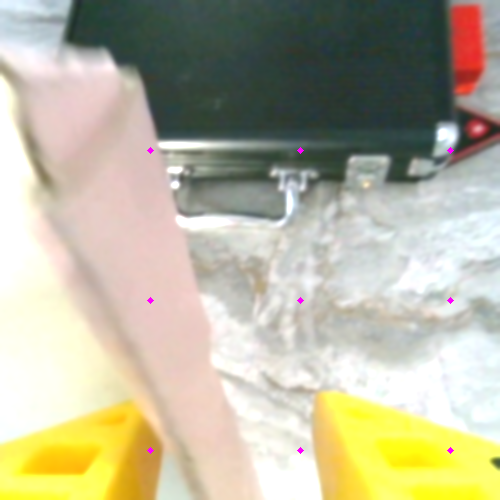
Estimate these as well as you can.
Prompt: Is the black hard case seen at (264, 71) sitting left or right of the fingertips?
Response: right

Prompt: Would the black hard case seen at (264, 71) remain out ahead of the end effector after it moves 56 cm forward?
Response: no

